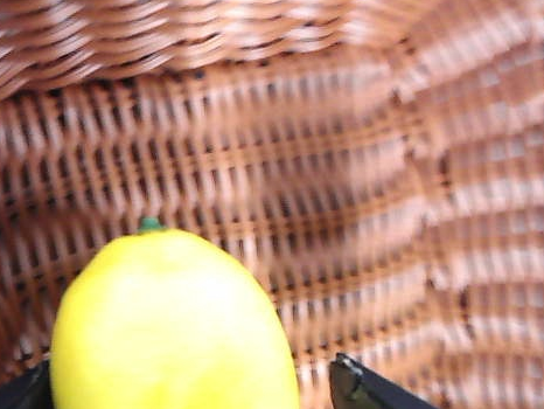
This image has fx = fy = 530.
<question>A card covers exactly one half of the image, left or right. Which half must it be if the lemon is hidden?
A. left
B. right</question>
<answer>A. left</answer>
<question>Would shoving the lemon leftward bring it closer to the middle of the picture?
A. yes
B. no</question>
<answer>B. no</answer>
